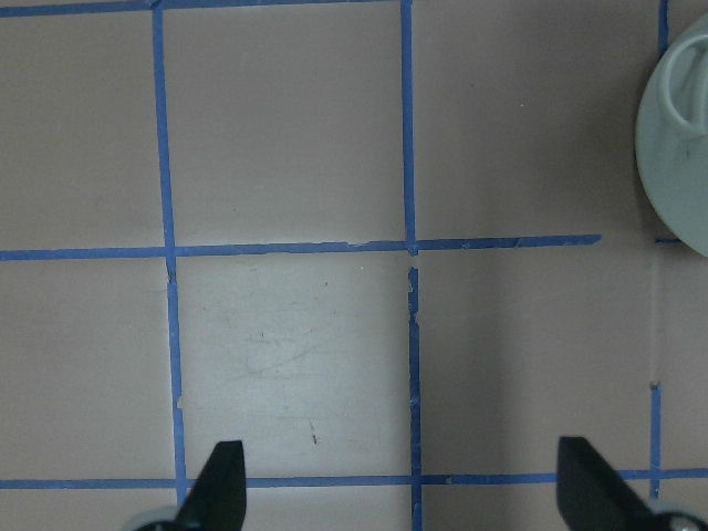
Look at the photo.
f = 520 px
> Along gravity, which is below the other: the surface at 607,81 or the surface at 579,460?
the surface at 607,81
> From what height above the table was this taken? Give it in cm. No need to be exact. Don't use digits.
forty-nine centimetres
